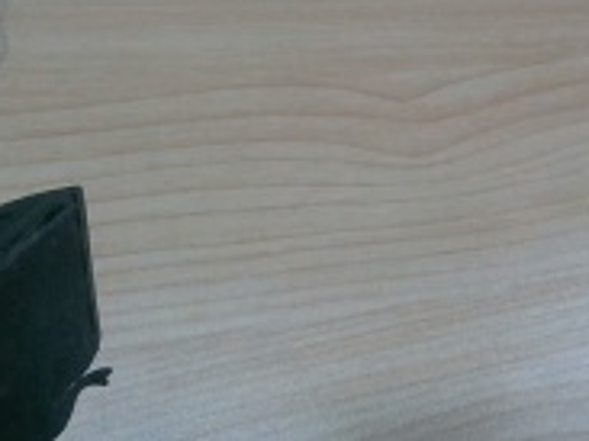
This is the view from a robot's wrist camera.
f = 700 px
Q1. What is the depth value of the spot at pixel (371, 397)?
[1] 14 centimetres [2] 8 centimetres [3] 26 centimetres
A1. 1

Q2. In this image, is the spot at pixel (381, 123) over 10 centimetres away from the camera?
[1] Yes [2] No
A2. 1

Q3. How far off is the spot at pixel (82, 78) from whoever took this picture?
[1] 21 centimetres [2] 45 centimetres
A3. 1

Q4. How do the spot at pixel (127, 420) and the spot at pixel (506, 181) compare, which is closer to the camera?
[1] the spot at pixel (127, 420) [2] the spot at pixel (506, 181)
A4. 1

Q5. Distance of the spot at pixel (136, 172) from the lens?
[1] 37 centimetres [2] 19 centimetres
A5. 2

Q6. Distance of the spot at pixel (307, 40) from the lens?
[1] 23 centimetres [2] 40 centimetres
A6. 1

